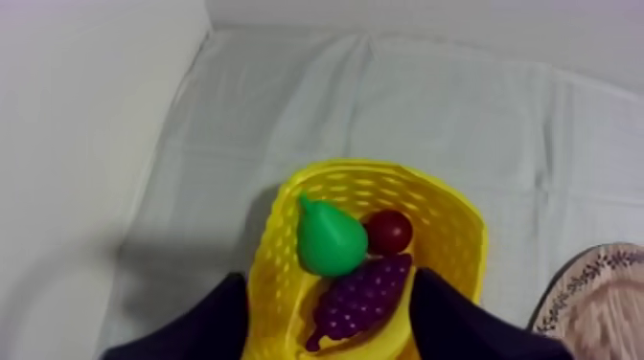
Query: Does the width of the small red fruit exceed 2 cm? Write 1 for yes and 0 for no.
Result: 1
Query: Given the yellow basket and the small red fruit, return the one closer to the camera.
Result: The yellow basket
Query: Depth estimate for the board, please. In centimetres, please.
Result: 34 cm
